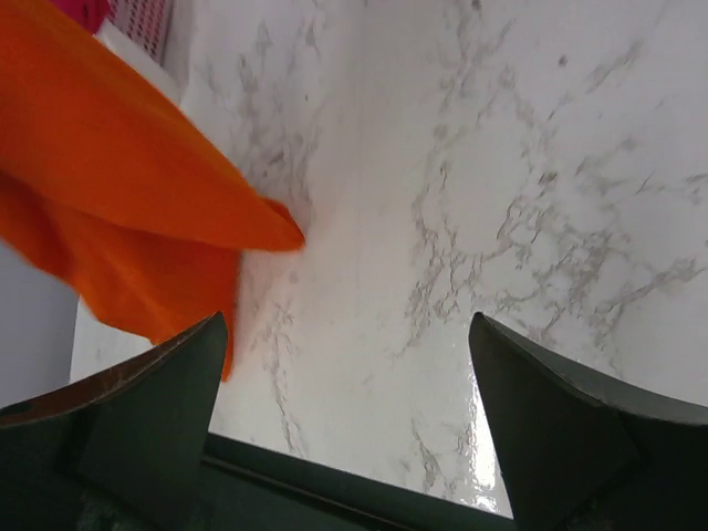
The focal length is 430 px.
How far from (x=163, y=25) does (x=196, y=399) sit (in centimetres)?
70.1

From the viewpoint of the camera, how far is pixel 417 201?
0.354m

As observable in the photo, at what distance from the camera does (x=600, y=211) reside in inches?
10.76

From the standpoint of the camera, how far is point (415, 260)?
34.9cm

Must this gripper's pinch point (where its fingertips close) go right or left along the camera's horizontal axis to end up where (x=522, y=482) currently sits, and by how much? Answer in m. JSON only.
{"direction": "right", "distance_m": 0.044}

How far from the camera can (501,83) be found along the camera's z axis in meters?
0.323

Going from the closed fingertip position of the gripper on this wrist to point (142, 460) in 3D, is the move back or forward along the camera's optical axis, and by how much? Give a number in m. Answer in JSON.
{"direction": "back", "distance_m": 0.059}

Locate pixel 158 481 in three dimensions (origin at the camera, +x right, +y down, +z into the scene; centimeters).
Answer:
(-4.4, 4.9, 9.8)

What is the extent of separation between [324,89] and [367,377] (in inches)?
11.22

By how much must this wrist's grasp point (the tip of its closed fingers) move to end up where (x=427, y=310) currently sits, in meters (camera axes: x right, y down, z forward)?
(0.061, 0.013, 0.188)

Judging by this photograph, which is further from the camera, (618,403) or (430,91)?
(430,91)

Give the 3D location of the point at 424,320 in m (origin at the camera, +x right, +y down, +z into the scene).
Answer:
(0.056, 0.042, 0.338)

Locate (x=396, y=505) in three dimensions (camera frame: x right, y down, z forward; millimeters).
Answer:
(35, 186, 335)

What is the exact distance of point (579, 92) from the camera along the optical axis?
0.950 ft

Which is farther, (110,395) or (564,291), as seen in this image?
(564,291)

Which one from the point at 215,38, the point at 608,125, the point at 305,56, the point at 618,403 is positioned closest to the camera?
the point at 618,403

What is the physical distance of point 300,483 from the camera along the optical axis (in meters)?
0.395

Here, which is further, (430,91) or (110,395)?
(430,91)

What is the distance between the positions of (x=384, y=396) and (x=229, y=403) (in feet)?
0.651

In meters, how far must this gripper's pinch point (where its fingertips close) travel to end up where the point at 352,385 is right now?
0.236

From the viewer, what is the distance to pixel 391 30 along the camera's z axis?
1.292ft

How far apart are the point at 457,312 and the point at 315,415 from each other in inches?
6.50

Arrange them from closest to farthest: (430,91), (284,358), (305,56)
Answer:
(430,91) → (284,358) → (305,56)

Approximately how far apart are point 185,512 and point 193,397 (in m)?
0.030

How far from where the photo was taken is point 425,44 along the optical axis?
36.9 centimetres

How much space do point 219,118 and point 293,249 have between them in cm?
23.3

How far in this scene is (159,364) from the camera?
0.328ft
